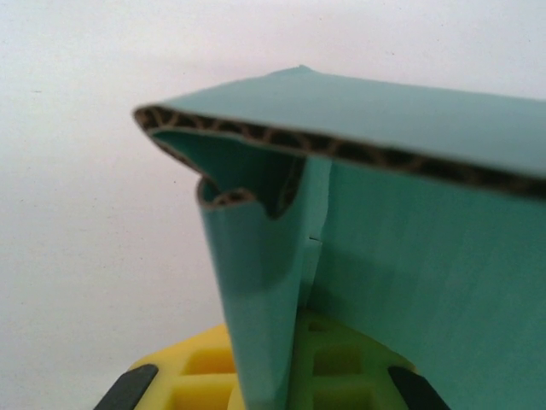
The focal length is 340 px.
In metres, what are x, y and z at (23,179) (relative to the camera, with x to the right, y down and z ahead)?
(-0.112, -0.011, 0.151)

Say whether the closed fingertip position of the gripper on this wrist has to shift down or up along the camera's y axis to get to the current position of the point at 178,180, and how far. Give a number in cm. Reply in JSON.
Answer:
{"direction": "up", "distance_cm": 4.6}

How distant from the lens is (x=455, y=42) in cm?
21.8

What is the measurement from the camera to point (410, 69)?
0.205 m

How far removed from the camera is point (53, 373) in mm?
130

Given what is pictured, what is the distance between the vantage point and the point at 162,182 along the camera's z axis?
16.0 centimetres

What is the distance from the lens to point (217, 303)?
14.7 cm

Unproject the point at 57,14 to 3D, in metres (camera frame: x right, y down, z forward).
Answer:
(-0.116, -0.104, 0.181)

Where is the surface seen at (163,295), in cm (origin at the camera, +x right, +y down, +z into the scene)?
(-4.6, 3.9, 14.4)

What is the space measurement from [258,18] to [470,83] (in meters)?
0.138

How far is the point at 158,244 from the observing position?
151 millimetres

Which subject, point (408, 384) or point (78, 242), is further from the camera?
point (78, 242)

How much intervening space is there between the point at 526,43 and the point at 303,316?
26.0 cm

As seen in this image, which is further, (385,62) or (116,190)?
(385,62)

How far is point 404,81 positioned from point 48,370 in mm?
230

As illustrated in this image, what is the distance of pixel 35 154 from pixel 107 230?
5.1cm

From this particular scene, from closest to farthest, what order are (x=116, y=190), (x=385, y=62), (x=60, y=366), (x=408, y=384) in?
(x=408, y=384) → (x=60, y=366) → (x=116, y=190) → (x=385, y=62)

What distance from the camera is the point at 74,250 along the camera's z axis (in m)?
0.145

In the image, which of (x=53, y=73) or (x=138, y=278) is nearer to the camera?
(x=138, y=278)

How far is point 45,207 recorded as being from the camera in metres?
0.149

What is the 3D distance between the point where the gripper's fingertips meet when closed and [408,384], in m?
0.042

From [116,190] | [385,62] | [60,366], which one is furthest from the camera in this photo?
[385,62]

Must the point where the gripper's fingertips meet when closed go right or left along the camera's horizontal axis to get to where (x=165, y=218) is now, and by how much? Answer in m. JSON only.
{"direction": "left", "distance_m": 0.050}

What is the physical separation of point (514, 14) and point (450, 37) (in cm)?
6.1

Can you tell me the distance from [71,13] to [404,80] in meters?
0.194

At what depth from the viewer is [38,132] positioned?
15.9cm

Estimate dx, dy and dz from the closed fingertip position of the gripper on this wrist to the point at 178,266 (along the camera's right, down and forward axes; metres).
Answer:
(-0.043, -0.007, 0.056)
